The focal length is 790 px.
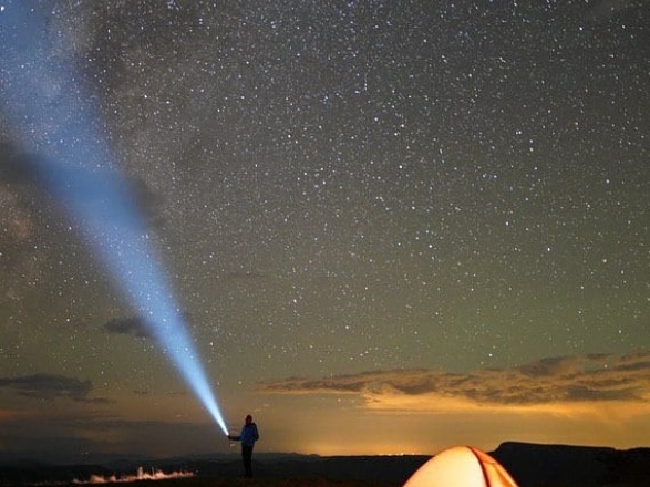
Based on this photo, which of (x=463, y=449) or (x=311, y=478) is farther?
(x=311, y=478)

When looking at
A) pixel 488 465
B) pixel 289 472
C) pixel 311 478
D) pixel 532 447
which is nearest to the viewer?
pixel 488 465

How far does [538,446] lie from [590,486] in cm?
3769

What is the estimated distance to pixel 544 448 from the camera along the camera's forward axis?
58.2 meters

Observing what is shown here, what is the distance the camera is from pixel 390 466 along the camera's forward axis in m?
59.0

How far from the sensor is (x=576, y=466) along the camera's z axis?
48.2 metres

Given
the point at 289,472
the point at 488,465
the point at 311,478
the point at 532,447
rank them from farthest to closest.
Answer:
the point at 532,447 > the point at 289,472 > the point at 311,478 > the point at 488,465

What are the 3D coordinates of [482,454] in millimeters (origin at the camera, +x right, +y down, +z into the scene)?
(2719, 3648, 13643)

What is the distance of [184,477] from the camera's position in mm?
22066

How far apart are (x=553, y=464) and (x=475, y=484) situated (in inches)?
1729

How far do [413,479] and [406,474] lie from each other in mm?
43948

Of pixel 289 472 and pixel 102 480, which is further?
pixel 289 472

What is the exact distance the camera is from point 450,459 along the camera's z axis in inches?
537

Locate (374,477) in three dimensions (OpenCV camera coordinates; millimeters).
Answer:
(3550, 16683, 56232)

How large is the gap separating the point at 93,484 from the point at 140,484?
1.71 metres

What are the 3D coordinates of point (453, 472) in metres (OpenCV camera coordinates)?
(2.18, 3.88, 13.39)

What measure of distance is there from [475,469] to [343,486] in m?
7.29

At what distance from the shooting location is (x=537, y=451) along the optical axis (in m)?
58.3

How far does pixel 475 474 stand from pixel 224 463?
125ft

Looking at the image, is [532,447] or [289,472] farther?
[532,447]

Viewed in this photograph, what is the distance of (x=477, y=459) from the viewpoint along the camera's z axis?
43.7 ft

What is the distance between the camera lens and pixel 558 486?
2209cm

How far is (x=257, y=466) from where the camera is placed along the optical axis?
173 ft
